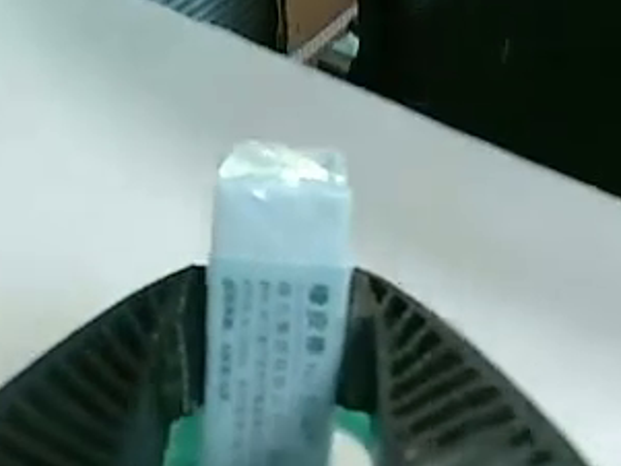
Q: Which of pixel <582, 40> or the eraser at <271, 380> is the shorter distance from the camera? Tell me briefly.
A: I'd say the eraser at <271, 380>.
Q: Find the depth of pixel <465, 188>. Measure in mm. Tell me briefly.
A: Approximately 474 millimeters.
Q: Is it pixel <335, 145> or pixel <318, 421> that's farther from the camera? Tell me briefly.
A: My answer is pixel <335, 145>.
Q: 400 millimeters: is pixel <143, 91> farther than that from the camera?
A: Yes
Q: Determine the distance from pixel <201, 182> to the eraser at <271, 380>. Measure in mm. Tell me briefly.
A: About 335 millimeters apart.
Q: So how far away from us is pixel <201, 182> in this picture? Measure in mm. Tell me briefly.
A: Around 457 millimeters.
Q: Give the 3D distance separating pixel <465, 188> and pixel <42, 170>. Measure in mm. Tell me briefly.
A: 212 millimeters or so.
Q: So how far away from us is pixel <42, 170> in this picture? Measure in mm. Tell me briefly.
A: I'd say 453 millimeters.
